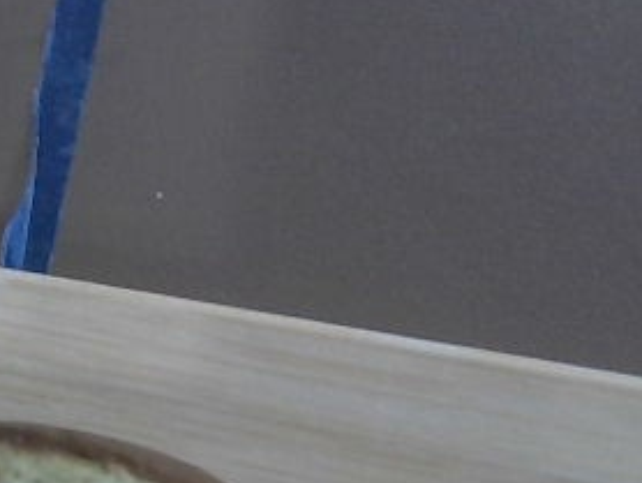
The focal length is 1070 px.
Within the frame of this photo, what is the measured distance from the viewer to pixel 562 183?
188 mm

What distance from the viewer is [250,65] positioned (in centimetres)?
19.8

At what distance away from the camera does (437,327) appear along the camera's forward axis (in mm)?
187

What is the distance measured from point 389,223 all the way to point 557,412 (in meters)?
0.04

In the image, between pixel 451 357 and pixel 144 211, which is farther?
pixel 144 211

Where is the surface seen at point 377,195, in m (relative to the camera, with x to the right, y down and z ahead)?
(0.010, -0.008, 0.192)

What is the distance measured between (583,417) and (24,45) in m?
0.12

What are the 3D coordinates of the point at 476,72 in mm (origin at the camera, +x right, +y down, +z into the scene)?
(27, -29, 193)

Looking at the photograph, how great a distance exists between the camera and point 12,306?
0.596 ft

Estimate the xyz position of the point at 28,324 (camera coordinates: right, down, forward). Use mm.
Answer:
(-50, 14, 181)

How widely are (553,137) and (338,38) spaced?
1.64 inches

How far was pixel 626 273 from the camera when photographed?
0.603 ft

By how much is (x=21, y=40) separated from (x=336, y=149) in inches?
2.57

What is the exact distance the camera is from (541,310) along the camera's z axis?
0.18 meters

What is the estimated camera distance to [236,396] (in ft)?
0.57

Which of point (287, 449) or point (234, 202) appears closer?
point (287, 449)

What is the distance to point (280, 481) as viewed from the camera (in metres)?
0.17

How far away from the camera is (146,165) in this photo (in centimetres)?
19.8

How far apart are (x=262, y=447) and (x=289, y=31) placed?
0.08 metres

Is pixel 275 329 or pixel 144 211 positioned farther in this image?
pixel 144 211

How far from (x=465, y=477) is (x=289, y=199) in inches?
2.31
